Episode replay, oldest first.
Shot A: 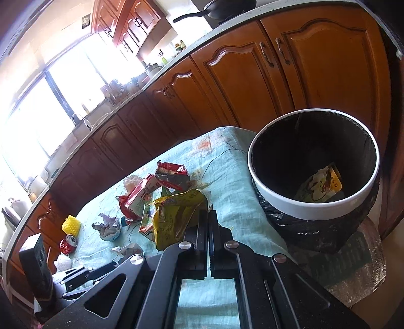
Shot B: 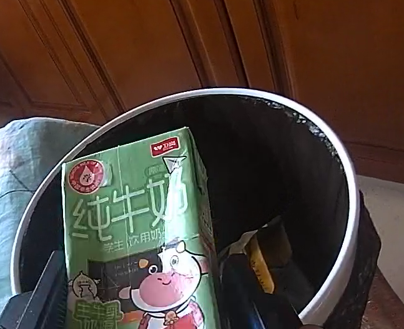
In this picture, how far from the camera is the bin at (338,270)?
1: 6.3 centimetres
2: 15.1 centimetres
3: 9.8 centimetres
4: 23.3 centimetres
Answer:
2
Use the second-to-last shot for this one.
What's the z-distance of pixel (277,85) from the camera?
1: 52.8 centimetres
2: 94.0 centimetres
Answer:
1
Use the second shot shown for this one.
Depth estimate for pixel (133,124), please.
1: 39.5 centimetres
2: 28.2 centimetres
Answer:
2
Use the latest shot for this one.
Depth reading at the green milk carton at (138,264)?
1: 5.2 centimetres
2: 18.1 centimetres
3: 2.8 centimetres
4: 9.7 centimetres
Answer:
4
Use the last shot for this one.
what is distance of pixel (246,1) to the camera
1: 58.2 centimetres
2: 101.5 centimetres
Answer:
1
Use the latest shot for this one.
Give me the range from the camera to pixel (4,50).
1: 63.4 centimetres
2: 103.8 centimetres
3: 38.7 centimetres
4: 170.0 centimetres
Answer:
2
